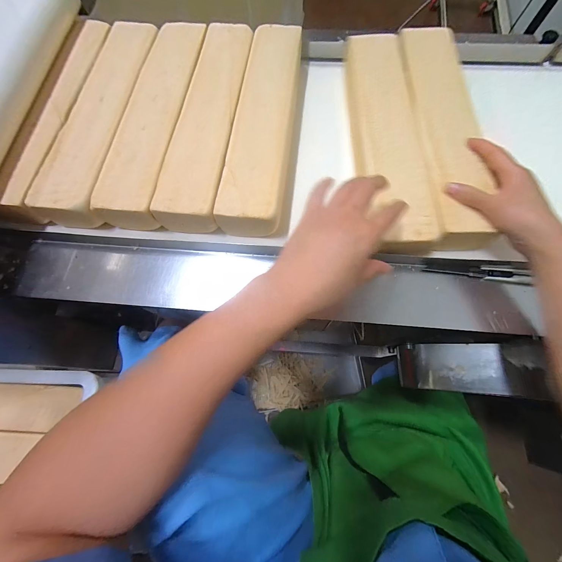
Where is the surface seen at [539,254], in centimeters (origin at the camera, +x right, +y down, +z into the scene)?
(27.0, -2.8, 27.9)

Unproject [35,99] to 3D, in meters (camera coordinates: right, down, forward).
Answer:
(-0.357, -0.264, 0.389)

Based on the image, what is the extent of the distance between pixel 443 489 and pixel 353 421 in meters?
0.153

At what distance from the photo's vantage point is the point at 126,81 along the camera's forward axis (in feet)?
1.296

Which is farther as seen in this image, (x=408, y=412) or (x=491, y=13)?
(x=491, y=13)

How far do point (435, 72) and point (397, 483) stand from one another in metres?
0.588

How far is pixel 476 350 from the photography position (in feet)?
1.424

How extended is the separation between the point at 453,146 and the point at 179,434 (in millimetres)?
433

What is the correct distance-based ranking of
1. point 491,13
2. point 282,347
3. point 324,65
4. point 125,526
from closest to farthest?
point 125,526 < point 324,65 < point 282,347 < point 491,13

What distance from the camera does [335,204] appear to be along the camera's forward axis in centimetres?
22.3

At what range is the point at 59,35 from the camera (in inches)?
16.58

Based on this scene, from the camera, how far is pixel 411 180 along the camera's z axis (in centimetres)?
33.4

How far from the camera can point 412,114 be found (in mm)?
368

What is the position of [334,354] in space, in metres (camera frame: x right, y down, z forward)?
(0.233, 0.321, 1.171)

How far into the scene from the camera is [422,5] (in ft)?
6.258

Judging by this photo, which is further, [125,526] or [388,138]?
[388,138]

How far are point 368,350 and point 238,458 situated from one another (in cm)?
100.7

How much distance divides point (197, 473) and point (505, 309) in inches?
16.11

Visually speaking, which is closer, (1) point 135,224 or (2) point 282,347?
(1) point 135,224

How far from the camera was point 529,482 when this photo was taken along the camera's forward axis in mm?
967

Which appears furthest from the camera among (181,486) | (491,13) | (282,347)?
(491,13)

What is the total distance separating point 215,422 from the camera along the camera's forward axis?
0.786 feet

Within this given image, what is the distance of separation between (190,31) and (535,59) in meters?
0.583
